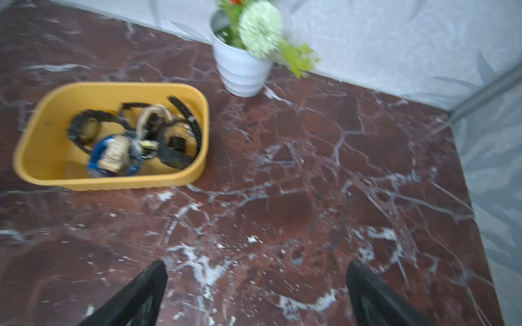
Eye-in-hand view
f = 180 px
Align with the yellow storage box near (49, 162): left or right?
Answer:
Left.
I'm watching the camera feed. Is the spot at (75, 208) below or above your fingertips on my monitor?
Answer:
Above.
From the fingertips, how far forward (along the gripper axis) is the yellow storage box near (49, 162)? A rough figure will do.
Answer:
Approx. 7 in.
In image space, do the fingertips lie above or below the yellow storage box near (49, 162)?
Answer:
Below.
